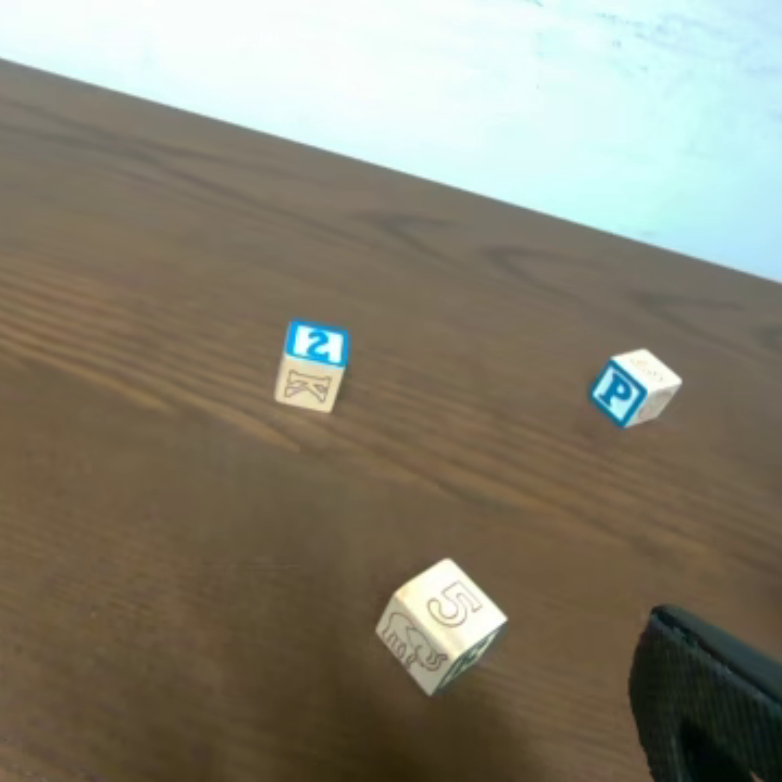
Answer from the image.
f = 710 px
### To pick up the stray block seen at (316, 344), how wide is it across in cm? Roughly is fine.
3 centimeters

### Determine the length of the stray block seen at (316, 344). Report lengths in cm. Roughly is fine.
4 centimeters

